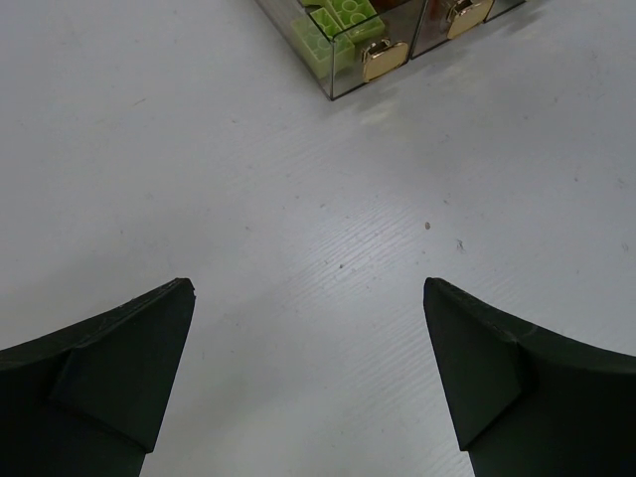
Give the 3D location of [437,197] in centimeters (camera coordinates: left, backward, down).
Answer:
(-8.8, -29.2, -3.5)

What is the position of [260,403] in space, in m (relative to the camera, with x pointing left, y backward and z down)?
(0.038, -0.248, 0.102)

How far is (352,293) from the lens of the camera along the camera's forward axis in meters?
0.270

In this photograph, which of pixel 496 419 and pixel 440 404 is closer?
pixel 496 419

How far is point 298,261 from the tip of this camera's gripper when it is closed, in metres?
0.128

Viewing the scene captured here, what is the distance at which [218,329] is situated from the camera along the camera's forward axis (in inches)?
10.33

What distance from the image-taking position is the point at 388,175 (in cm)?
29.8

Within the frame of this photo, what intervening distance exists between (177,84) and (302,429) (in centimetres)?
28.5

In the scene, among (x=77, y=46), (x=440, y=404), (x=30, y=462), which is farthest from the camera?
(x=77, y=46)

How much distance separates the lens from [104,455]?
92 mm

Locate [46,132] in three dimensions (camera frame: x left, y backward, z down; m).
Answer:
(0.221, -0.310, -0.090)

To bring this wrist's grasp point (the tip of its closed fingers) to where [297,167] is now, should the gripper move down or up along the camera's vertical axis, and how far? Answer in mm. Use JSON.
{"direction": "up", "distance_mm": 75}

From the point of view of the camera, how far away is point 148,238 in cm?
28.2

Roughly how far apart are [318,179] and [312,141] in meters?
0.034

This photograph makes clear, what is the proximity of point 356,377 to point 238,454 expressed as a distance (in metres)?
0.087

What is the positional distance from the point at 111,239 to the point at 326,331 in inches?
6.66

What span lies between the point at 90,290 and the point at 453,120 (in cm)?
30.3

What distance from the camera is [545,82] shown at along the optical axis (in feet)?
1.065

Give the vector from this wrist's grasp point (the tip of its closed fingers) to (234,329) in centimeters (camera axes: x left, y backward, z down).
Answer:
(5.3, -11.3, 4.1)

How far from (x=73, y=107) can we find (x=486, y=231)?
1.126 feet

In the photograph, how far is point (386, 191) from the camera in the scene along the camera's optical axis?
29.4cm

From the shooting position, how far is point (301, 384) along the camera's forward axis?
0.825 ft

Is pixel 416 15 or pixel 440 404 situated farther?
pixel 416 15

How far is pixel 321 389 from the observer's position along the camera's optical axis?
0.251 metres

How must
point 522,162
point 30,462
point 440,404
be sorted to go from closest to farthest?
1. point 30,462
2. point 440,404
3. point 522,162

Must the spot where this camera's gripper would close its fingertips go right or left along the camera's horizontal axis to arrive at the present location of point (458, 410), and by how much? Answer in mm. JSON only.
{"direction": "right", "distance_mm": 47}

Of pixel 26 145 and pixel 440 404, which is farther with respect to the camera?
pixel 26 145
